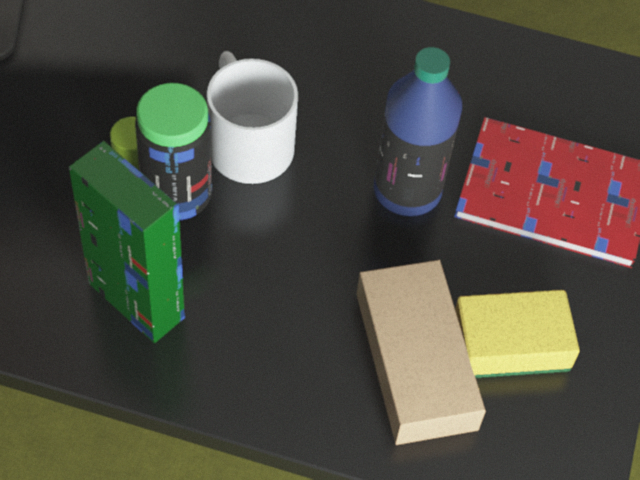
Query: Estimate the camera's range to point column 494, row 355.
Result: Around 1.22 m
Query: Kindly provide the distance between the mug at column 251, row 106 and the box at column 129, row 240.
Result: Around 0.30 m
Query: How far is the bottle at column 418, row 136 from me, looking through this camera?
Result: Around 1.24 m
Query: Which of the two, the mug at column 251, row 106 or the box at column 129, row 240, is further from the camera?
Result: The mug
